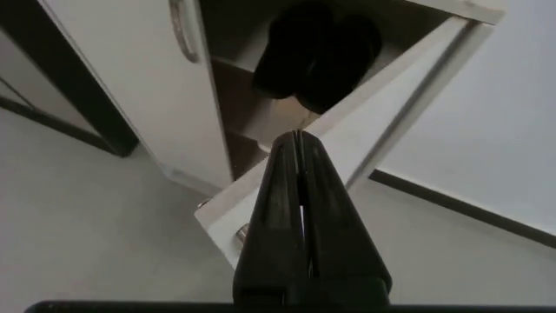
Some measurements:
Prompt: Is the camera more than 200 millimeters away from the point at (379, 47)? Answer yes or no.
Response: Yes

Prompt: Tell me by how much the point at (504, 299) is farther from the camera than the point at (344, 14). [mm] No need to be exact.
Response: 351 millimeters

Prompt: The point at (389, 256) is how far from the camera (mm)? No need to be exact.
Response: 928 millimeters

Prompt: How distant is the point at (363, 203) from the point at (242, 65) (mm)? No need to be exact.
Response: 709 millimeters

